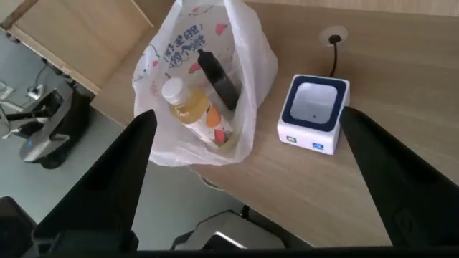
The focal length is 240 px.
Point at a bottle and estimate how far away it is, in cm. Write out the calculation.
Position in the image: (193, 110)
Opposite edges: (184, 124), (208, 99)
Span in the image = sqrt((208 - 184)^2 + (124 - 99)^2) = 35 px
Real span ≈ 5.6 cm
Depth = focal length * real span / span in the image = 240 * 5.6 / 35 = 38.4 cm
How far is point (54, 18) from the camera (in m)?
0.607
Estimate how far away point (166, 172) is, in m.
1.380
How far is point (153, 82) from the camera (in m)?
0.446
